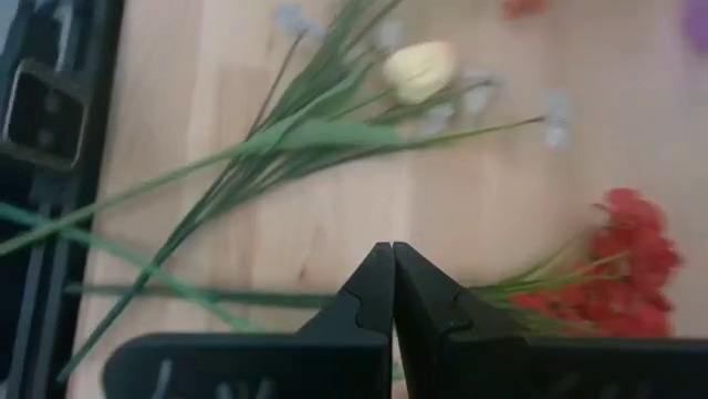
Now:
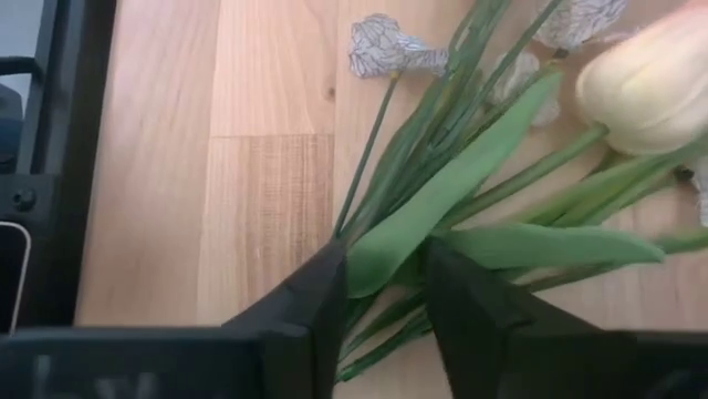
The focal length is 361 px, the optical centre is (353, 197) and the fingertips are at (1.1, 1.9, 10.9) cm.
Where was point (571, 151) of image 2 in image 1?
[378, 94]
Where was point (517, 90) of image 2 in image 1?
[354, 62]
